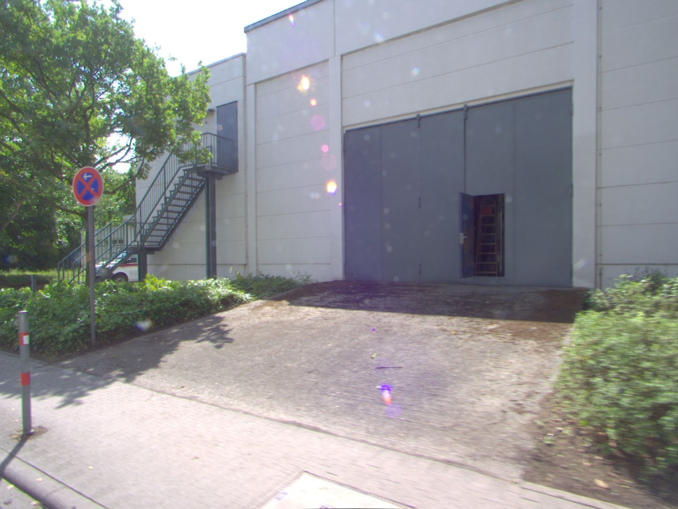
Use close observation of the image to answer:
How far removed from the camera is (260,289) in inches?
433

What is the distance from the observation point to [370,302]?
326 inches

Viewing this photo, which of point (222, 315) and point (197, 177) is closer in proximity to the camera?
point (222, 315)

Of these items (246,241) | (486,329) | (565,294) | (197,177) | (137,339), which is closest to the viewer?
(486,329)

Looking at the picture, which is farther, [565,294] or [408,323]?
[565,294]

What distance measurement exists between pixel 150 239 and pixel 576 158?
15125mm

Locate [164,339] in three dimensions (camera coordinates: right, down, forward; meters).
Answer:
(-2.84, 1.33, 6.86)

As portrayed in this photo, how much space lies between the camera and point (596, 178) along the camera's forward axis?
8404 millimetres

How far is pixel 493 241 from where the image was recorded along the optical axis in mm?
11537

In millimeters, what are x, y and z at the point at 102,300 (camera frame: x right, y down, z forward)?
(-4278, 797, 7682)

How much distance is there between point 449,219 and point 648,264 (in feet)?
13.6

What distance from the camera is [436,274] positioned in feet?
34.2

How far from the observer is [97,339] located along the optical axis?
6.86 m

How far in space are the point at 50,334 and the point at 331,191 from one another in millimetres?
7508

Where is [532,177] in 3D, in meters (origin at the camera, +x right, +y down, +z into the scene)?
(4.30, -1.63, 9.15)

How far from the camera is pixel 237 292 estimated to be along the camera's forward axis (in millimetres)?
9396

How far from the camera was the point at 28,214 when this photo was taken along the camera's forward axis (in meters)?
21.0

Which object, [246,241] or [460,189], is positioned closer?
[460,189]

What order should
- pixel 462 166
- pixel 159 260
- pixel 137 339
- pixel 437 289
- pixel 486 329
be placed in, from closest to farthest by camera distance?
pixel 486 329, pixel 137 339, pixel 437 289, pixel 462 166, pixel 159 260

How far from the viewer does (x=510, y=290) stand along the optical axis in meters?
8.56

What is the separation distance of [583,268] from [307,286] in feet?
20.8

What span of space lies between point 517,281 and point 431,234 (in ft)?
7.74

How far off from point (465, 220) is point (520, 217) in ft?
4.08
